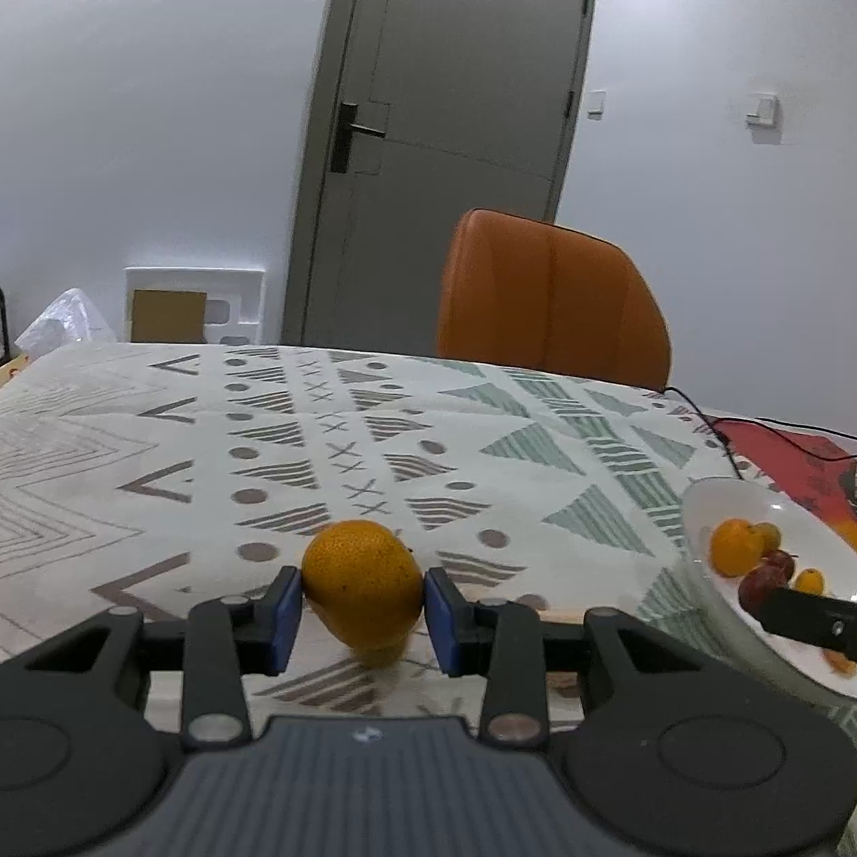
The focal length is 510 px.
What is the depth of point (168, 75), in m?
1.104
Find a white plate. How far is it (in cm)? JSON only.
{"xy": [773, 664], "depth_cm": 16.6}
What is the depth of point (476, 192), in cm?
147.0
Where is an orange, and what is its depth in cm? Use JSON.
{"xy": [361, 580], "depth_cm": 13.9}
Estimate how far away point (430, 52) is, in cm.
119.2
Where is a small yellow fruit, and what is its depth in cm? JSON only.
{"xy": [773, 537], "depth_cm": 26.5}
